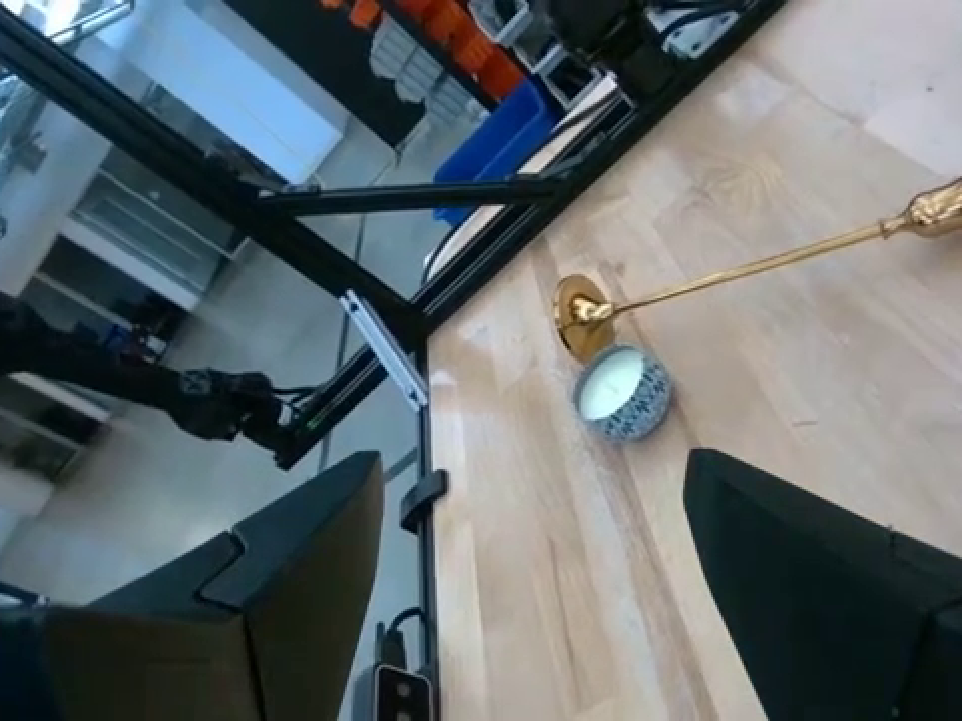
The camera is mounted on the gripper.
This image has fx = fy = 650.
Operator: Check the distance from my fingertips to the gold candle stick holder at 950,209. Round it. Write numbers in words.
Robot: thirty-two centimetres
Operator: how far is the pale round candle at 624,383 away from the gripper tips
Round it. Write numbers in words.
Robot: thirty-one centimetres
